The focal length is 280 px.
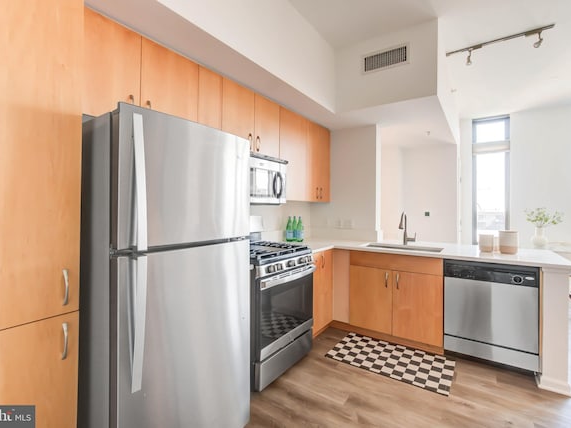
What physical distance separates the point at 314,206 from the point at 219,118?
2026 millimetres

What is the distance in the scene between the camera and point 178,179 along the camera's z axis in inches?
50.4

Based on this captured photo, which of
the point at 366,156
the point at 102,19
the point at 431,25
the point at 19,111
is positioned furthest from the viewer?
the point at 366,156

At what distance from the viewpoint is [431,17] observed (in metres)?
2.45

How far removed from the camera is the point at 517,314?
2239mm

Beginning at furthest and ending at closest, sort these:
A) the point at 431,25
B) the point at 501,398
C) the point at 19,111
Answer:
the point at 431,25 > the point at 501,398 > the point at 19,111

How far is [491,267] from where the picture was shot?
2.35m

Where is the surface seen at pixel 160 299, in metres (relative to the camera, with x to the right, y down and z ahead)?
(-0.54, 0.37, 1.21)

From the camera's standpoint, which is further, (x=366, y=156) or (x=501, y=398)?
(x=366, y=156)

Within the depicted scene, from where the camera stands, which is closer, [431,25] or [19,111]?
[19,111]

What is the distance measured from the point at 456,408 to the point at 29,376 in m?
2.34

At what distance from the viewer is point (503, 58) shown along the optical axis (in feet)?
10.6

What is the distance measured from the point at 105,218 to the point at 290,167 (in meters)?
2.06

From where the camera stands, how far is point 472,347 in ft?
7.92

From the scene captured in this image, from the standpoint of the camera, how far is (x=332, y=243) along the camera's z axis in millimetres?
3224

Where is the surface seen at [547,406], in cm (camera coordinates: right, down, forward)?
(177, 130, 188)

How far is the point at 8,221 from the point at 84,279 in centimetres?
37

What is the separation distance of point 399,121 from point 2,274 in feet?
11.5

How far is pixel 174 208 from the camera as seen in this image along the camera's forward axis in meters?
1.27

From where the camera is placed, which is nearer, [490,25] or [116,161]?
[116,161]

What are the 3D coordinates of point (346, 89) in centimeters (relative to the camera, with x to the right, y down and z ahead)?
(65, -132, 296)

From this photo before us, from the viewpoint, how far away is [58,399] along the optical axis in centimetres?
106

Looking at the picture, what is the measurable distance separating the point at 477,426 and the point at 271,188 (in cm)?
220
